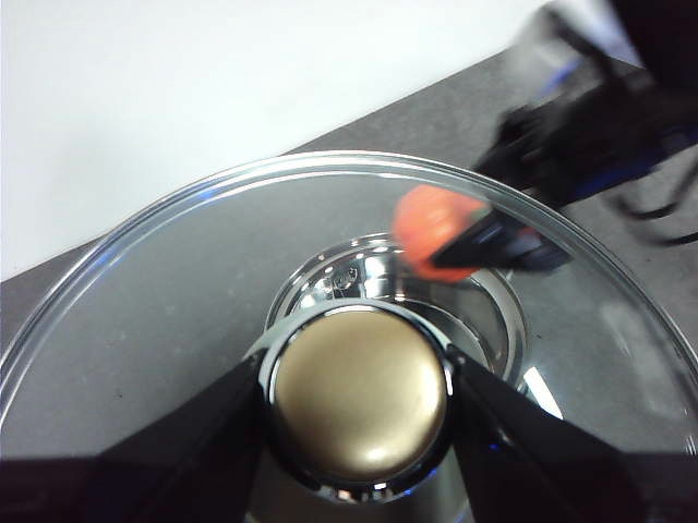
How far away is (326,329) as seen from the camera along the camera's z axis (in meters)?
0.113

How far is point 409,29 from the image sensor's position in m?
0.906

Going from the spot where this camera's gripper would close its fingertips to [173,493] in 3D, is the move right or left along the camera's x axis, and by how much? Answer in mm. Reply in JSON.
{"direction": "left", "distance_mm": 27}

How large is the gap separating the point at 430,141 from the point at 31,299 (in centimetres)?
67.4

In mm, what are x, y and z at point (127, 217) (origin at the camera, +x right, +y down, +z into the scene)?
(-354, -69, 767)

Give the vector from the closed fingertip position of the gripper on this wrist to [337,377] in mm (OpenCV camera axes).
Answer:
(-4, -2, -25)

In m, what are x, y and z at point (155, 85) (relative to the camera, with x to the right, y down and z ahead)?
(-0.275, -0.242, 0.679)

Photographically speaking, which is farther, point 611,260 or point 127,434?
point 127,434

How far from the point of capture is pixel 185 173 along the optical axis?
787 millimetres

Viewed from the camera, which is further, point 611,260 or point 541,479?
point 611,260

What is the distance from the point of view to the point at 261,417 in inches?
4.44

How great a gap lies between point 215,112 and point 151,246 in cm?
61.6

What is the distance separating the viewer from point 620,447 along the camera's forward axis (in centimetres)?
47.1

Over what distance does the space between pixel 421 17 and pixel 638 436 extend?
2.504 ft

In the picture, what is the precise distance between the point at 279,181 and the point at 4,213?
2.000 ft

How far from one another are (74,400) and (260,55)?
1.752 feet

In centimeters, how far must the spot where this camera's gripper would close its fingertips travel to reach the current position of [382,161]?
11.1

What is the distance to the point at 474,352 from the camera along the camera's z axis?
1.543 ft

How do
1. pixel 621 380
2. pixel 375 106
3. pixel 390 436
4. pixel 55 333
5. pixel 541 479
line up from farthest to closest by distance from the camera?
pixel 375 106
pixel 621 380
pixel 55 333
pixel 390 436
pixel 541 479

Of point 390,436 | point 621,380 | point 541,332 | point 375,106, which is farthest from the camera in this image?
point 375,106

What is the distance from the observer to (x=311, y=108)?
0.873 m

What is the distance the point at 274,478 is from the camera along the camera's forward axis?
117 mm

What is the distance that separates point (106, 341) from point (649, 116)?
0.570 meters

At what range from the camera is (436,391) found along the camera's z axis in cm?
10.7

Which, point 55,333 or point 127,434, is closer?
point 55,333

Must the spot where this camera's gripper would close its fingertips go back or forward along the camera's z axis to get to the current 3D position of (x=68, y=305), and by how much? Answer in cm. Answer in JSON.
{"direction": "forward", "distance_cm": 5.0}

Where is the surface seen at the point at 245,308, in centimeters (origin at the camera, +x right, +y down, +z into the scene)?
(-13.1, 5.5, 58.5)
